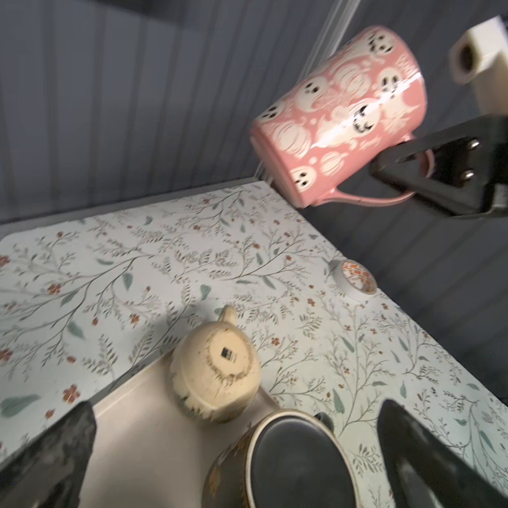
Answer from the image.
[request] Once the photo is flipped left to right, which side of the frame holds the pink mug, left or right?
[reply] left
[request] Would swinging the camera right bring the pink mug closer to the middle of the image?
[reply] yes
